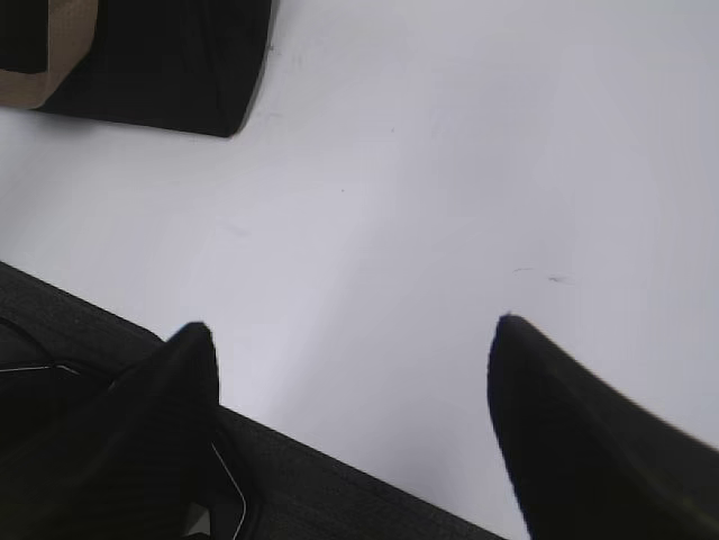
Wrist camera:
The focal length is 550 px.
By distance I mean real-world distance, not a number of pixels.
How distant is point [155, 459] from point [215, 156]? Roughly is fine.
approx 364 mm

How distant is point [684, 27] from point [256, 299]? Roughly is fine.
approx 431 mm

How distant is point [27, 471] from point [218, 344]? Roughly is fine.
approx 333 mm

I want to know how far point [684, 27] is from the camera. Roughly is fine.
It's 482 mm away.

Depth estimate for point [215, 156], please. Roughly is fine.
426 mm from the camera.

